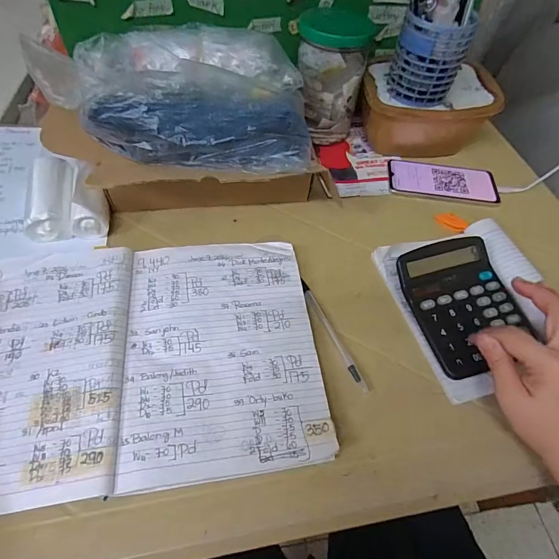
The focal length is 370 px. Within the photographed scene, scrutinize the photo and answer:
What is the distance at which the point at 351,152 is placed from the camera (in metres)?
0.599

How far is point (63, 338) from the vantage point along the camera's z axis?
1.189 ft

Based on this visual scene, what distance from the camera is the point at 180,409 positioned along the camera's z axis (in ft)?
1.093

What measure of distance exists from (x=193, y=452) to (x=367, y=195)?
405 mm

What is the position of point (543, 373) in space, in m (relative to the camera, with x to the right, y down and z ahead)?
(0.216, 0.077, 0.307)

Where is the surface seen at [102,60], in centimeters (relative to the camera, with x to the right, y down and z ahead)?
(-19.4, -24.1, 41.0)

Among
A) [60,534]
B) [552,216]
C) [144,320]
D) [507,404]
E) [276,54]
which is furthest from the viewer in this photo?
[552,216]

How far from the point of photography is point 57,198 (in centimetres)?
43.8

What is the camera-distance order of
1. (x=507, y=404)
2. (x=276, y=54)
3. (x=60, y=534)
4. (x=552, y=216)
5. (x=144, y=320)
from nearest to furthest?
1. (x=60, y=534)
2. (x=507, y=404)
3. (x=144, y=320)
4. (x=276, y=54)
5. (x=552, y=216)

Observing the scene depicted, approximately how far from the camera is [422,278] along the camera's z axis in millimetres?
418

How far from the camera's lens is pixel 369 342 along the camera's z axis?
40.1cm

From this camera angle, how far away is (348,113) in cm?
56.3

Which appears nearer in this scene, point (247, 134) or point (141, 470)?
point (141, 470)

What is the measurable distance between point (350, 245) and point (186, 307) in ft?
0.738

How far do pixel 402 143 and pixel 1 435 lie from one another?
0.599 m

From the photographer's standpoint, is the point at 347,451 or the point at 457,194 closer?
the point at 347,451

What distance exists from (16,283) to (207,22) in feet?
1.366

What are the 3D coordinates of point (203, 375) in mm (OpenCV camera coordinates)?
(-72, 91, 355)

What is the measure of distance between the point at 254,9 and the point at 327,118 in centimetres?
17.2

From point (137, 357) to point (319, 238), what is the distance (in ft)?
0.875

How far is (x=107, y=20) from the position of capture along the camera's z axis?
0.490 metres

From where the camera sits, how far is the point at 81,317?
37.6 cm
